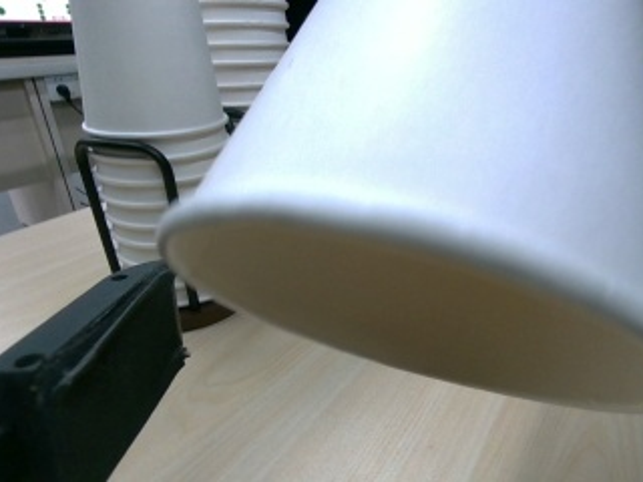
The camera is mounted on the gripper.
When the spot at pixel <131, 364> and the spot at pixel <280, 31> are compared by camera distance, the farther is the spot at pixel <280, 31>.
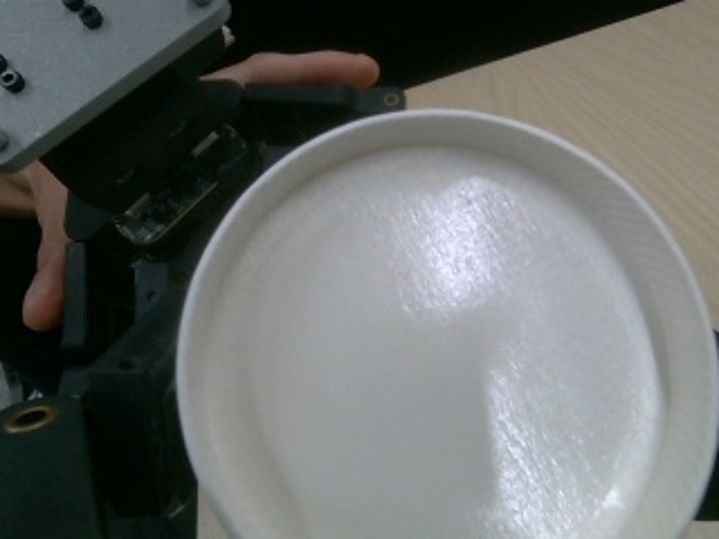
When the spot at pixel <196, 257> and the spot at pixel <497, 241> are compared by camera distance, the farther is the spot at pixel <196, 257>.
